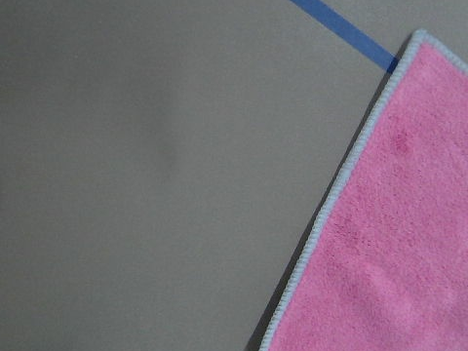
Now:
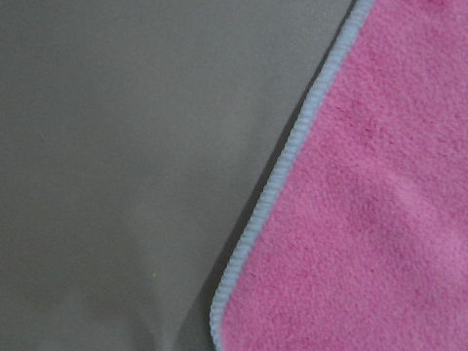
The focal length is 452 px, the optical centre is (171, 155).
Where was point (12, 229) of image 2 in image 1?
out of view
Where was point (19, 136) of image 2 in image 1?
[148, 335]
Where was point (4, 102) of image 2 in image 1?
[139, 315]
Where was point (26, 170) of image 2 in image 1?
out of view
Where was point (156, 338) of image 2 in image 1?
out of view
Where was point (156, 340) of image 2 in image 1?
out of view
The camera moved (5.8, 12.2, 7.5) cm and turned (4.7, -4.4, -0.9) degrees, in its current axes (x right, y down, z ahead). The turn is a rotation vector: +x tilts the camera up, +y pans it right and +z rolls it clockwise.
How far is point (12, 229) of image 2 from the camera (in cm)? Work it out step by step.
Same point in image 1: out of view, so can't triangulate
Estimated depth ≈ 15.9 cm
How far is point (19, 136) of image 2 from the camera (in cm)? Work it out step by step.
Same point in image 1: (148, 335)
Lens distortion: small
Corrected for the turn = (148, 335) rotated by (-4.7, 4.4, 0.9) degrees = (179, 379)
Parallax in y = 379 − 136 = 243 px
Pixels from centre = 379 − 155 = 224 px
Depth = (focal length × move down − pixels from centre × move ahead) / parallax = (452 × 12.2 − 224 × 7.5) / 243 = (5514.4 − 1680) / 243 = 3834.4 / 243 = 15.8 cm
